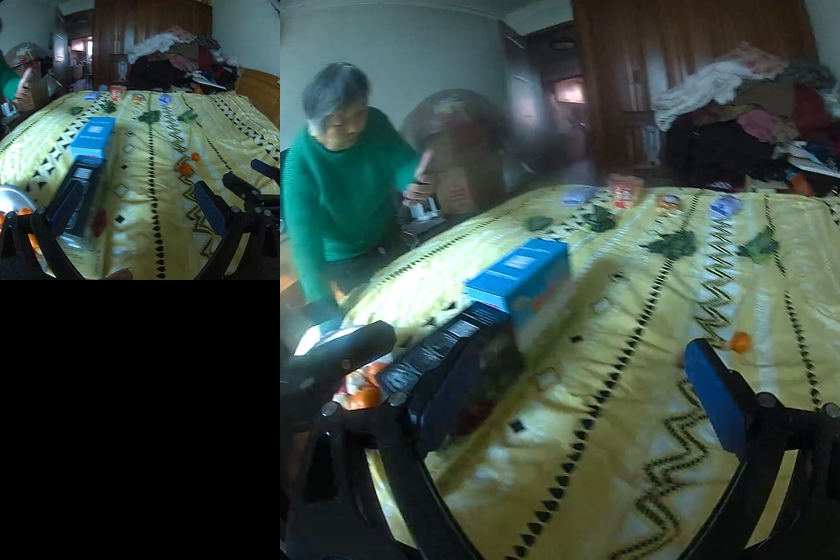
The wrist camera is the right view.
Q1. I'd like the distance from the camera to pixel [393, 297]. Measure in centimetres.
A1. 66.3 centimetres.

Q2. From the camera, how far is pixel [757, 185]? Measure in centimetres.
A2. Roughly 106.0 centimetres.

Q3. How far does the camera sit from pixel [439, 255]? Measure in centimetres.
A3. Maybe 86.5 centimetres.

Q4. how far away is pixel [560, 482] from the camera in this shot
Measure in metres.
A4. Its depth is about 0.253 metres.

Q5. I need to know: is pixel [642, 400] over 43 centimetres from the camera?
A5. No.

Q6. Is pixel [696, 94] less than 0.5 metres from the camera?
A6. No.

